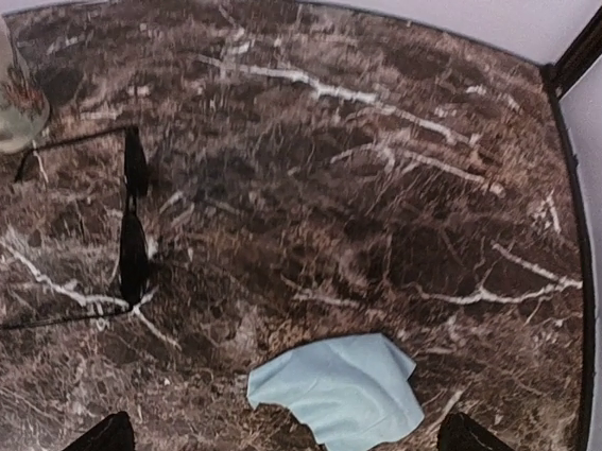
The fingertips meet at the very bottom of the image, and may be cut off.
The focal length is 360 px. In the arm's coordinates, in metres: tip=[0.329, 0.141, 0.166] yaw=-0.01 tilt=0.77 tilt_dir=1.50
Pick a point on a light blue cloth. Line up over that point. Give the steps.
Light blue cloth: at (343, 386)
Where the gripper would land: (274, 403)
Offset right in the image ~ 0.043 m
Offset up in the image ~ 0.010 m
Image right, in the arm's axes = (cos(yaw), sin(yaw)) = (cos(-0.01), sin(-0.01)) = (1.000, -0.010)
Image up, in the arm's axes = (-sin(yaw), cos(yaw)) = (0.010, 1.000)
Move = offset right * image right + offset up * image up = 0.043 * (1.000, -0.010) + 0.010 * (0.010, 1.000) = (0.043, 0.010) m
Goal = tip + move = (0.329, 0.141) + (0.043, 0.010) = (0.372, 0.151) m
Length of the move = sqrt(0.043**2 + 0.010**2) = 0.044 m
Lined up before moving (within 0.02 m)? 0.044 >= 0.02, so no
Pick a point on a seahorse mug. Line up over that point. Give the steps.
Seahorse mug: at (1, 106)
Where the gripper would land: (274, 403)
Offset right in the image ~ -0.240 m
Offset up in the image ~ 0.217 m
Image right, in the arm's axes = (cos(yaw), sin(yaw)) = (cos(-0.01), sin(-0.01)) = (1.000, -0.010)
Image up, in the arm's axes = (-sin(yaw), cos(yaw)) = (0.010, 1.000)
Move = offset right * image right + offset up * image up = -0.240 * (1.000, -0.010) + 0.217 * (0.010, 1.000) = (-0.238, 0.219) m
Goal = tip + move = (0.329, 0.141) + (-0.238, 0.219) = (0.091, 0.360) m
Length of the move = sqrt((-0.238)**2 + 0.219**2) = 0.323 m
Lined up before moving (within 0.02 m)? 0.323 >= 0.02, so no
